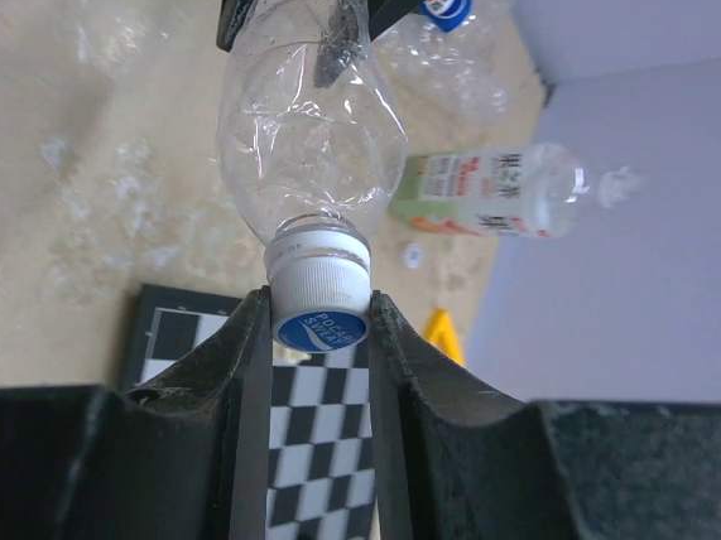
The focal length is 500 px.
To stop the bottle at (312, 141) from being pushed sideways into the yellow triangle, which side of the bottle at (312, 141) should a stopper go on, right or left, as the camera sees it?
Right
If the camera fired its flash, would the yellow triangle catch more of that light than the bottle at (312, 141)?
No
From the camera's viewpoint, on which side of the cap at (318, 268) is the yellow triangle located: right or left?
Right
